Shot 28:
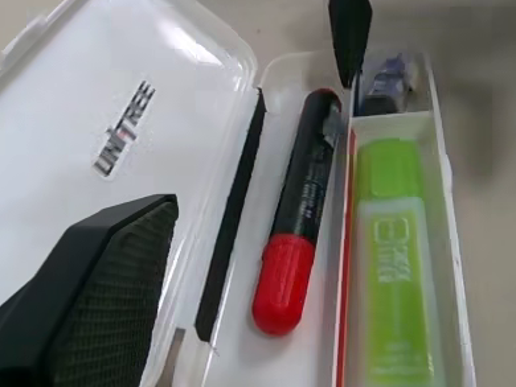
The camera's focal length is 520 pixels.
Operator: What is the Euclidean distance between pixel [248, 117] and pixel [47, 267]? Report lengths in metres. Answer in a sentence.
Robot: The distance separating pixel [248, 117] and pixel [47, 267] is roughly 0.171 metres.
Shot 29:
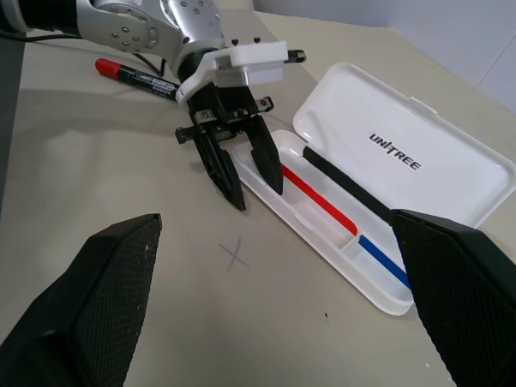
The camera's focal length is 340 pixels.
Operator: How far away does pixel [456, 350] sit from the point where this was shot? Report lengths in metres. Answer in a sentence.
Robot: Pixel [456, 350] has a depth from the camera of 0.072 metres.
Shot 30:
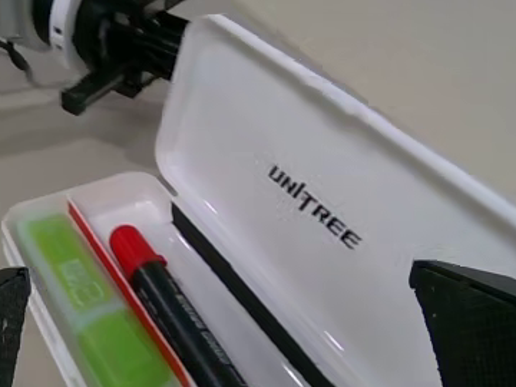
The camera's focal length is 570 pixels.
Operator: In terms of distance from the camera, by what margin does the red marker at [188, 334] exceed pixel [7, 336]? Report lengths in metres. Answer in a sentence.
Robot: The front-to-back separation from pixel [7, 336] back to the red marker at [188, 334] is 0.149 metres.
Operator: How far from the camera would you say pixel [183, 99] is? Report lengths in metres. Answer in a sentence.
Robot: The distance between the lens and pixel [183, 99] is 0.296 metres.
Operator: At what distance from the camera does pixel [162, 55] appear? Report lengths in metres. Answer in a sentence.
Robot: In camera coordinates, pixel [162, 55] has a depth of 0.309 metres.
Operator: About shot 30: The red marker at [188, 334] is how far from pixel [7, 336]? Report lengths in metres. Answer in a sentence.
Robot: The distance separating pixel [7, 336] and the red marker at [188, 334] is roughly 0.154 metres.
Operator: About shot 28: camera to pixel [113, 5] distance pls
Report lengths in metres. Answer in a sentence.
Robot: In camera coordinates, pixel [113, 5] has a depth of 0.207 metres.
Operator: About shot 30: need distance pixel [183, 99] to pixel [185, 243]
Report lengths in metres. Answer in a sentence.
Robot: The 3D distance between pixel [183, 99] and pixel [185, 243] comes to 0.075 metres.
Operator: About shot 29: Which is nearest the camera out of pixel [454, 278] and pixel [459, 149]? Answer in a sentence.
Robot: For pixel [454, 278] versus pixel [459, 149], closer to the camera is pixel [454, 278].
